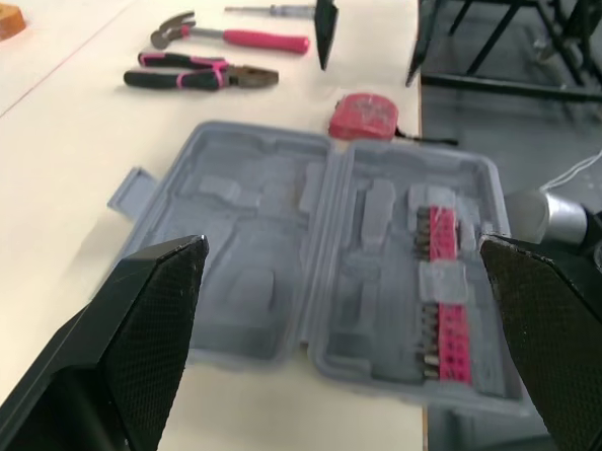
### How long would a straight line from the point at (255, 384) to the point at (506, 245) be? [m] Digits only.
0.168

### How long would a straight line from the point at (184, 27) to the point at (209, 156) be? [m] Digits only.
0.232

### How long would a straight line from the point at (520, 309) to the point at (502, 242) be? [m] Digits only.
0.016

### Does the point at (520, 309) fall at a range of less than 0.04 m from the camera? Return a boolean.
false

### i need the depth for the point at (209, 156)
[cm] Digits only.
32.9

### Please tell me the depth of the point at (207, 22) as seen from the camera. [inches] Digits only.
19.5

